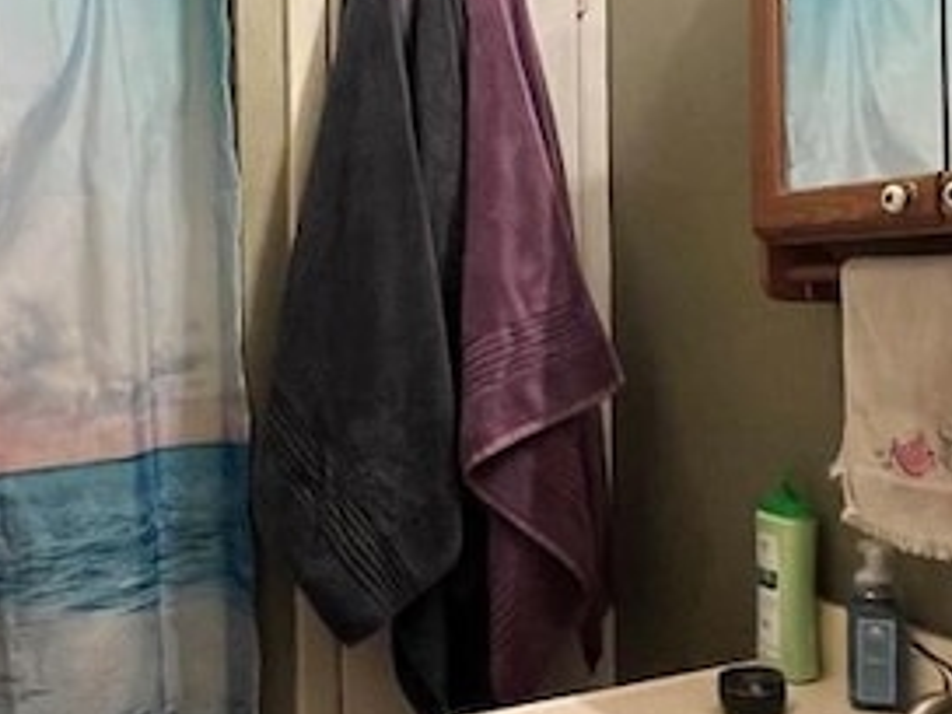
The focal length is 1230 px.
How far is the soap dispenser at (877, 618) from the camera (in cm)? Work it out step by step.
Edge pixels: (878, 543), (877, 713)
Actual size: about 19.6 cm
Apparent size = sqrt((878 - 877)^2 + (713 - 543)^2) = 170 px
Distance = focal length * actual size / apparent size = 1230 * 19.6 / 170 = 141.8 cm
